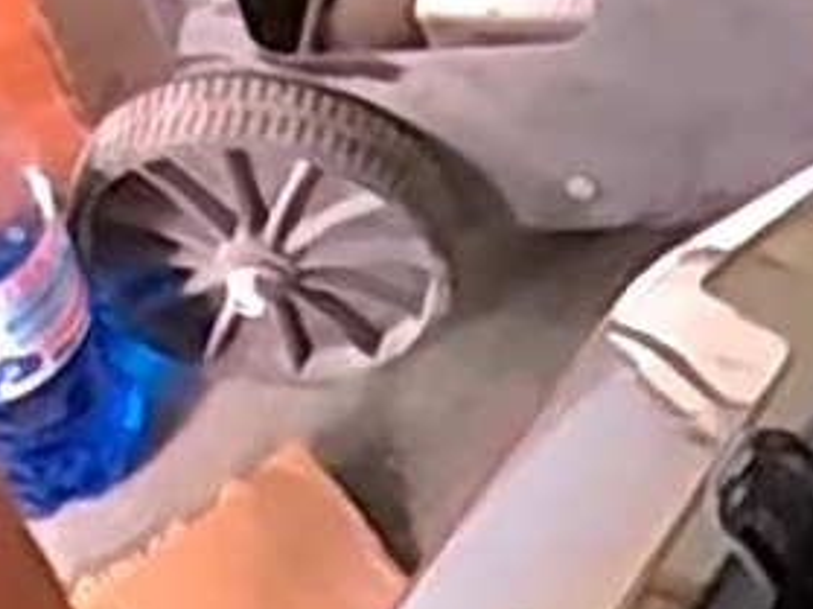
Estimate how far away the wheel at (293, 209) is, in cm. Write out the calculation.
Endpoints: (71, 227), (465, 227)
True size ≈ 19.3 cm
Size in pixels = 465 - 71 = 394 px
Focal length ≈ 2250 px
Distance from the camera = focal length × true size / size in pixels = 2250 × 19.3 / 394 = 110.2 cm
